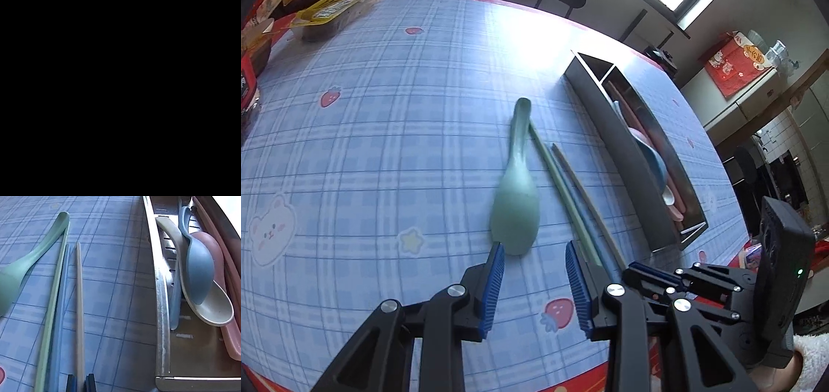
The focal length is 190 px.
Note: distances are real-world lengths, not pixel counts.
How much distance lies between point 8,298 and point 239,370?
202 millimetres

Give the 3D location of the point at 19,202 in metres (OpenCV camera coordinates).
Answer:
(-0.168, -0.176, 0.291)

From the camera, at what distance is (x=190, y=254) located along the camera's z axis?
13.0cm

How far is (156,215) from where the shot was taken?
23.5cm

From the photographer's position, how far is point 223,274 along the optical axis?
0.165 meters

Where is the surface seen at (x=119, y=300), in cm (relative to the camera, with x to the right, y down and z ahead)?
(-0.1, 0.5, 15.9)

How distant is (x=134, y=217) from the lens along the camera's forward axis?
231 millimetres

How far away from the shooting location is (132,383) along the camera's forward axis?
12.1 centimetres

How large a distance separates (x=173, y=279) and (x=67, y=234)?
0.409 ft

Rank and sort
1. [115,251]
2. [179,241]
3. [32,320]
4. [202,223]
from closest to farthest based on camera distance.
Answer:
1. [32,320]
2. [179,241]
3. [115,251]
4. [202,223]

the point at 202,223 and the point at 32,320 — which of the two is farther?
the point at 202,223

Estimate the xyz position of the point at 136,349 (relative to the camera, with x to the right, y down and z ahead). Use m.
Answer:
(0.012, 0.039, 0.135)

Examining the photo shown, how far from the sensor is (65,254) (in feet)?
0.635

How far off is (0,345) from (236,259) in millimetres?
228

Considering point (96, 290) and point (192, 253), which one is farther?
point (96, 290)

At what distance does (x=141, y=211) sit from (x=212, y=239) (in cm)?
10.3

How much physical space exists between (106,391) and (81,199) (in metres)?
0.264

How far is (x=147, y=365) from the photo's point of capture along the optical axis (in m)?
0.128

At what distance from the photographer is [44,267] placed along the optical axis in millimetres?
185

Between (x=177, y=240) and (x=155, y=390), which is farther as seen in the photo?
(x=177, y=240)

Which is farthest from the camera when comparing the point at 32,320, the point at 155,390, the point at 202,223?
the point at 202,223

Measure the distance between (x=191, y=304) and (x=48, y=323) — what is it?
11.1 cm

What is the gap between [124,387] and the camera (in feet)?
0.391
